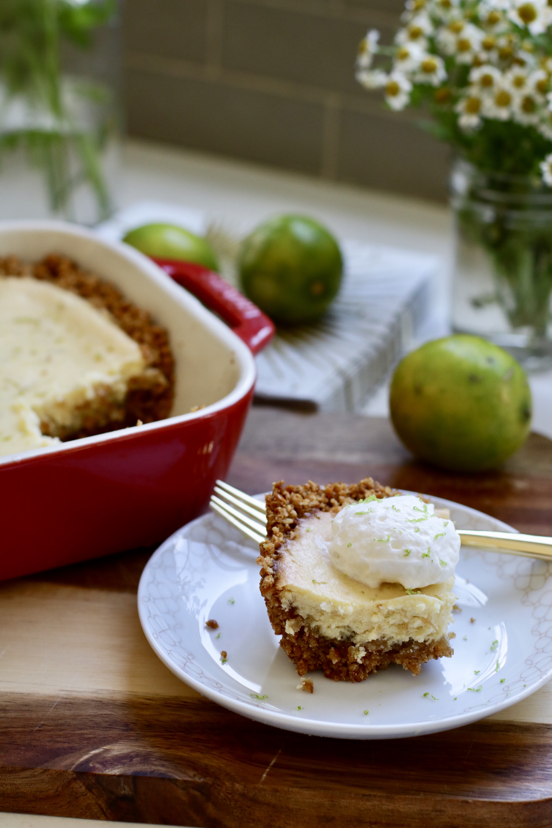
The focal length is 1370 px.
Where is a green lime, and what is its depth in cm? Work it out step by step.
Location: (461, 403)
Edges: (393, 378), (529, 428)
Size in the image = sqrt((529 - 393)^2 + (428 - 378)^2) = 145 px
Real size ≈ 6.0 cm
Depth = focal length * real size / size in the image = 1370 * 6.0 / 145 = 56.7 cm
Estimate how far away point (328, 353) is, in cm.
70.0
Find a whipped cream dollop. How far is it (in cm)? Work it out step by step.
Location: (395, 542)
Edges: (333, 536), (459, 549)
Size in the image = sqrt((459 - 333)^2 + (549 - 536)^2) = 127 px
Real size ≈ 4.1 cm
Depth = focal length * real size / size in the image = 1370 * 4.1 / 127 = 44.2 cm
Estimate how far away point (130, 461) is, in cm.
48.3
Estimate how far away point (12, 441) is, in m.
0.506
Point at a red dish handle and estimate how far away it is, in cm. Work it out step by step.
Location: (223, 301)
Edges: (152, 256), (271, 339)
Size in the image = sqrt((271 - 152)^2 + (339 - 256)^2) = 145 px
Real size ≈ 6.3 cm
Depth = focal length * real size / size in the image = 1370 * 6.3 / 145 = 59.5 cm
